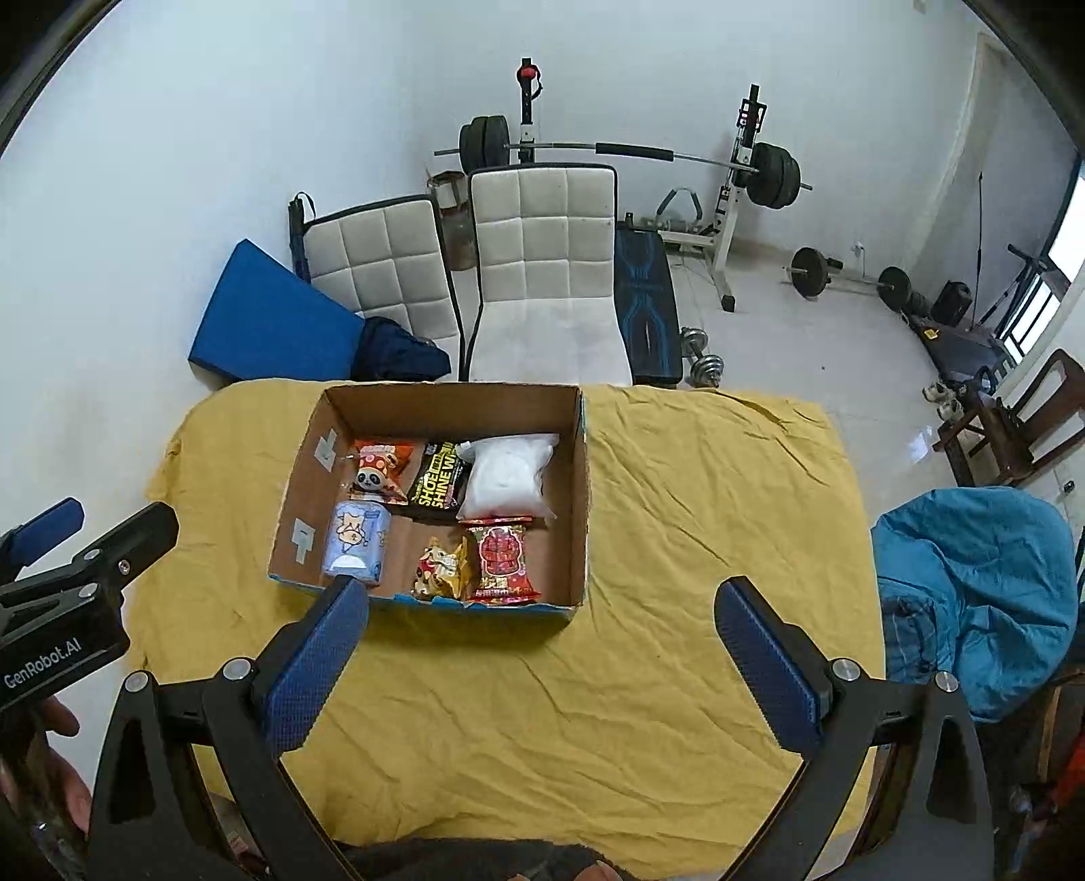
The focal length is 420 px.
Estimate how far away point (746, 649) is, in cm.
8.6
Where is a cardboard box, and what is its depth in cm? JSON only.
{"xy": [374, 411], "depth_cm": 52.6}
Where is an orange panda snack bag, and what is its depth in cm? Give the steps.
Position in the image: (382, 463)
Opposite edges: (380, 501), (384, 443)
Size in pixels = sqrt((384 - 380)^2 + (501 - 443)^2) = 58 px
Real size: about 7.3 cm
Distance = focal length * real size / size in pixels = 420 * 7.3 / 58 = 52.9 cm
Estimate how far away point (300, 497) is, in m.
0.445
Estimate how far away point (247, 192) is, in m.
0.621
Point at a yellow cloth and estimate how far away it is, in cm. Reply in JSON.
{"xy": [616, 729], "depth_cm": 38.2}
